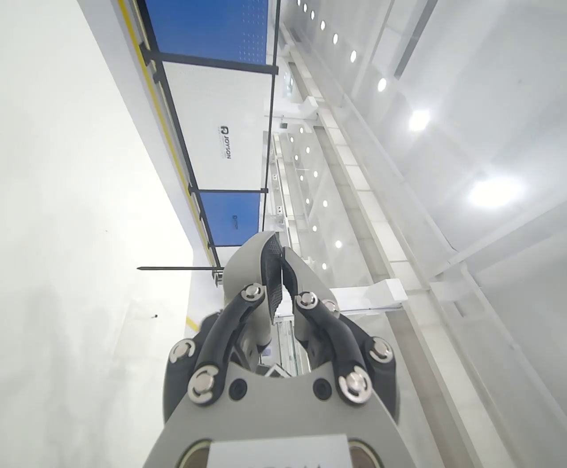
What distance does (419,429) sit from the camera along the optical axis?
8.771ft

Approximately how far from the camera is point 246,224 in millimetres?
3170

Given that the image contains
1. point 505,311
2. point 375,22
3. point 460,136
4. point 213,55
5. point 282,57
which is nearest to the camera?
point 213,55

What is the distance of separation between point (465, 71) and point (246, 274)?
11.651ft

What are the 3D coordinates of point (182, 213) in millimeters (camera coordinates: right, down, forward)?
(-1137, -379, 2303)

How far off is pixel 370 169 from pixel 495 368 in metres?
3.419

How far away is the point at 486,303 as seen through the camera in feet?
7.147

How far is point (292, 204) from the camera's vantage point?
5800 mm

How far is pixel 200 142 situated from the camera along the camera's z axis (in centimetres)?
210.3

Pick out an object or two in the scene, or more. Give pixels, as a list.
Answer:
- zip tie [176, 267]

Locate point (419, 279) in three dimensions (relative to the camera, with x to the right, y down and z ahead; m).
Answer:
(2.052, 0.487, 2.948)

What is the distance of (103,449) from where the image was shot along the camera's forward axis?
0.852 feet

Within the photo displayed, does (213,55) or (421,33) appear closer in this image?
(213,55)

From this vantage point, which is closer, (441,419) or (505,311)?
(505,311)

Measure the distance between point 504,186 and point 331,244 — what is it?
3015 millimetres

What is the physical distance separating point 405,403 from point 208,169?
166.77 inches

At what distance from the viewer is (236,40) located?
1531 mm

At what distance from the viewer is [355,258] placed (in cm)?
408.2
